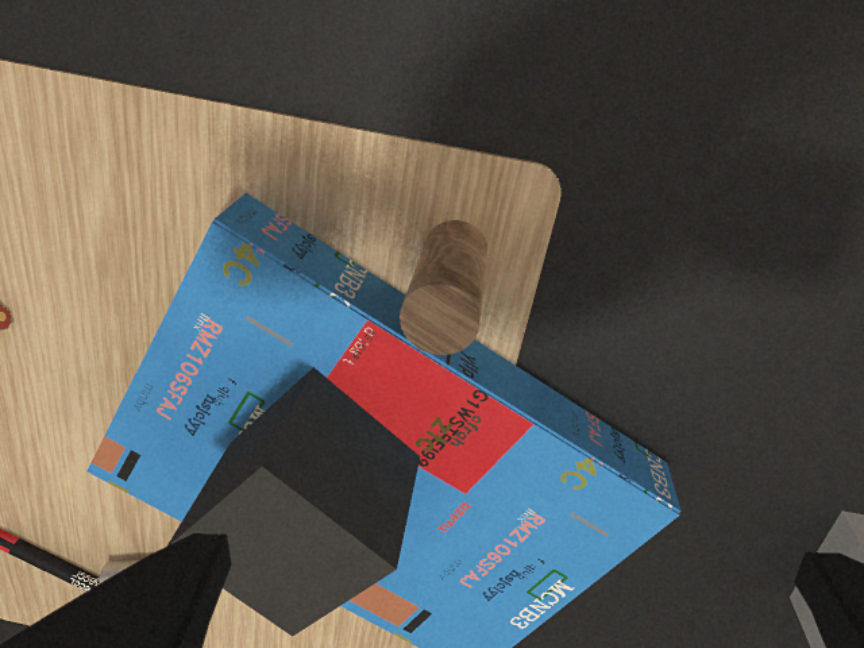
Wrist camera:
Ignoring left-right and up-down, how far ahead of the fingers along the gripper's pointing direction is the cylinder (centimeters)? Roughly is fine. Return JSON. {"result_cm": 8}
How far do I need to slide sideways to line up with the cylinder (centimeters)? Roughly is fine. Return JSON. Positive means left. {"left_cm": 1}
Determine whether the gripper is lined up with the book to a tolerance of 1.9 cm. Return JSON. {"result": false}
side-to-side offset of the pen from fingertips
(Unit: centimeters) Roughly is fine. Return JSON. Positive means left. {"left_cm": 20}
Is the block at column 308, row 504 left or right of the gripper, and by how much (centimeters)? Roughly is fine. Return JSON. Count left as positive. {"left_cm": 5}
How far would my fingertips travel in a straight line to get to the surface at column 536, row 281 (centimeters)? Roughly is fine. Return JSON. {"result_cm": 12}
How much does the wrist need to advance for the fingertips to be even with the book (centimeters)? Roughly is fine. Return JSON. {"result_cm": 10}
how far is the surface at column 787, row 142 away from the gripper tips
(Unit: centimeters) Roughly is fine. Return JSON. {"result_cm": 15}
